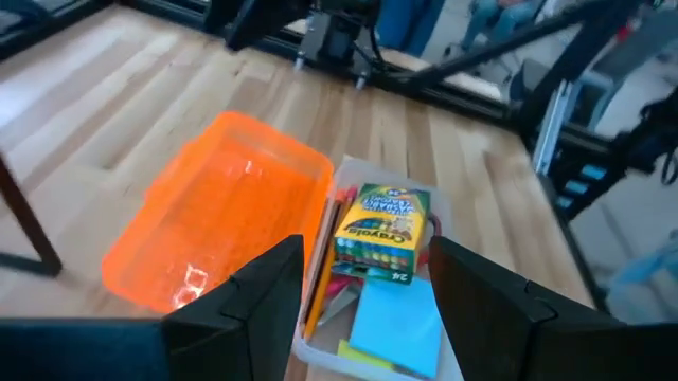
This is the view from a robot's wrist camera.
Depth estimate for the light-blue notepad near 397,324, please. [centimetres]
28.7cm.
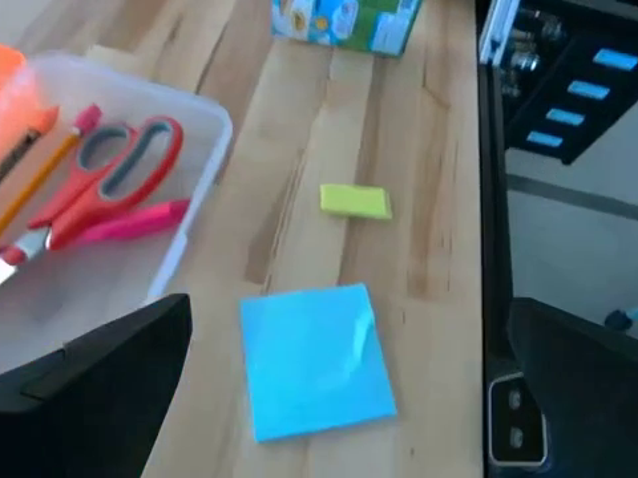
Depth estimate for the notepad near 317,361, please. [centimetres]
23.8cm.
